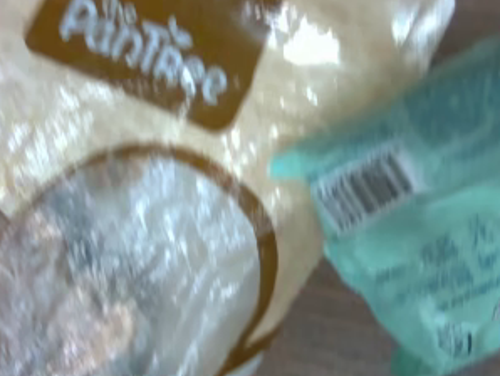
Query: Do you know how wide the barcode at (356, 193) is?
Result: 0.015m
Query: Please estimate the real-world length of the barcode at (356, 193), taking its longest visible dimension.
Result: 0.026m
